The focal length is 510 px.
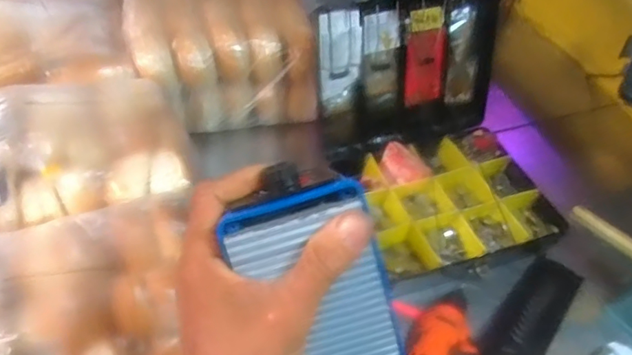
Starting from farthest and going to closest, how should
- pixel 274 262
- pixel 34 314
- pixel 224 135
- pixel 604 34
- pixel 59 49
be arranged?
pixel 604 34
pixel 224 135
pixel 59 49
pixel 34 314
pixel 274 262

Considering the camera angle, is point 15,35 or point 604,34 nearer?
point 15,35

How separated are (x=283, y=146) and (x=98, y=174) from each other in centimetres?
41.0

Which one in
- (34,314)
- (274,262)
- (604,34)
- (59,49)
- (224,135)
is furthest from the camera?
(604,34)

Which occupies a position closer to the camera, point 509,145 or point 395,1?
point 395,1

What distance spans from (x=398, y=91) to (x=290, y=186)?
1.971 feet

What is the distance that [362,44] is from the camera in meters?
0.780

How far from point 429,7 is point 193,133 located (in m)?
0.414

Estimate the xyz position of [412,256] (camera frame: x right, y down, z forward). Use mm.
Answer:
(137, 115, 745)

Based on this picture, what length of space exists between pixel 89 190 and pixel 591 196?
3.217 feet

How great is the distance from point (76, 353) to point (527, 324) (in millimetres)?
555

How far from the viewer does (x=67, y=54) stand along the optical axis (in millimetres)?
751

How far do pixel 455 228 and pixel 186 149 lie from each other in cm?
40.8

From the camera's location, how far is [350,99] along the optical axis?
2.663 ft

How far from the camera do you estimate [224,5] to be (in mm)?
838

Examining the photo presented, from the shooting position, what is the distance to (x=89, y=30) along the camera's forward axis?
78.3cm

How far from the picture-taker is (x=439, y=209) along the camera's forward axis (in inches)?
31.18

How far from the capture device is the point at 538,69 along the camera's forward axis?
1.142 m

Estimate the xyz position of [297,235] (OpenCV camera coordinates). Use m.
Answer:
(-0.010, 0.029, 0.251)

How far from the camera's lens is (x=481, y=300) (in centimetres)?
72.3

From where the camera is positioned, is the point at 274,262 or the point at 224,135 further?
the point at 224,135

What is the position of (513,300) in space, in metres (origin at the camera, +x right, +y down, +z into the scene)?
(0.261, 0.167, 0.700)

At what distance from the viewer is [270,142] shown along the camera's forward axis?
0.944m
